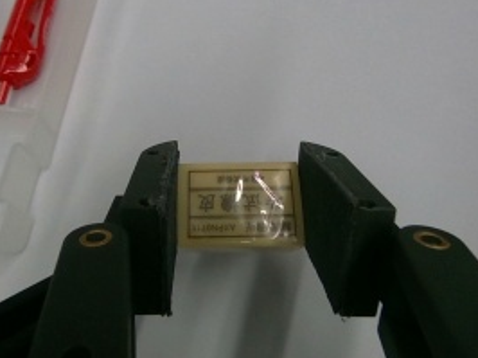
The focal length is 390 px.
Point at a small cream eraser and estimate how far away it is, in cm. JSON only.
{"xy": [239, 205], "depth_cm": 9.3}
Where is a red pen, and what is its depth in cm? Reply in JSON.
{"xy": [18, 62], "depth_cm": 14.7}
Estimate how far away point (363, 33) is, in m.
0.158
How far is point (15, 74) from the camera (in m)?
0.145
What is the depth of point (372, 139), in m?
0.139
